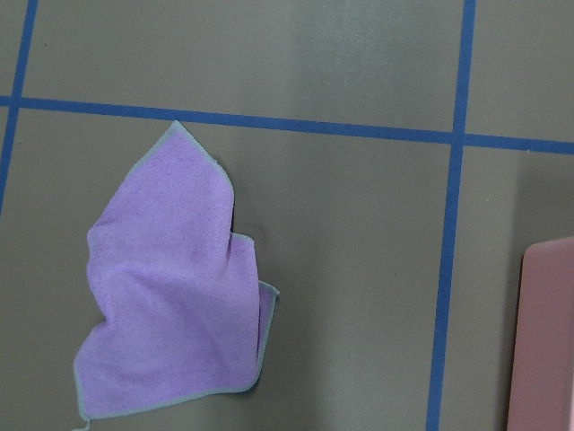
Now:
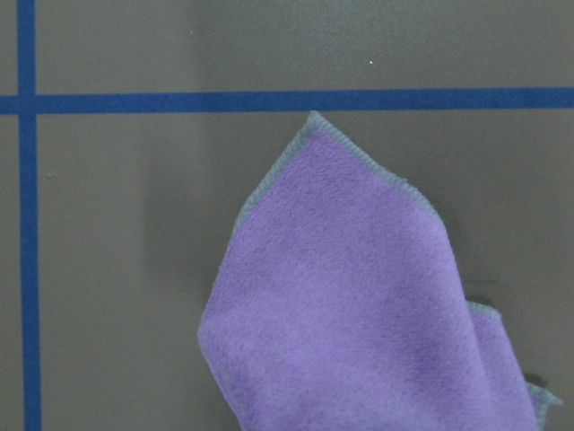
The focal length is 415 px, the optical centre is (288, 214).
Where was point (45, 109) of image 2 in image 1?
[24, 105]
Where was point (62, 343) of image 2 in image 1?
[9, 240]
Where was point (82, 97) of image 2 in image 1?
[46, 101]
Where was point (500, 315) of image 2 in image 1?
[252, 241]
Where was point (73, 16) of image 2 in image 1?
[49, 57]
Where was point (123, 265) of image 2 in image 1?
[52, 197]
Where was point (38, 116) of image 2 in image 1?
[20, 108]
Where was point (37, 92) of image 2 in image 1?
[22, 95]
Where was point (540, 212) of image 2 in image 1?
[287, 187]
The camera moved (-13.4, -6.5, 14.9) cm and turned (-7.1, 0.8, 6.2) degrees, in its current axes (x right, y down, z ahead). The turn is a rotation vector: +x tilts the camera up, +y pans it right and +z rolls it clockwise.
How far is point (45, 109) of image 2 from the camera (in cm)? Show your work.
In image 1: (24, 105)
Lens distortion: small
Without the rotation = (24, 105) rotated by (7.1, -0.8, -6.2) degrees = (-8, 78)
Parallax in x = -8 - 45 = -53 px
Pixels from centre = -8 - 288 = -296 px
Depth = (focal length · move right - pixels from centre · move ahead) / parallax = (415 · (-13.4) - (-296) · 14.9) / (-53) = (-5561 - (-4410.4)) / (-53) = -1150.6 / (-53) = 21.7 cm
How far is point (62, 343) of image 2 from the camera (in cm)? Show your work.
In image 1: (9, 240)
Lens distortion: small
Without the rotation = (9, 240) rotated by (7.1, -0.8, -6.2) degrees = (4, 219)
Parallax in y = 219 - 343 = -124 px
Pixels from centre = 219 - 214 = 5 px
Depth = (focal length · move down - pixels from centre · move ahead) / parallax = (415 · (-6.5) - 5 · 14.9) / (-124) = (-2697.5 - 74.5) / (-124) = -2772 / (-124) = 22.4 cm
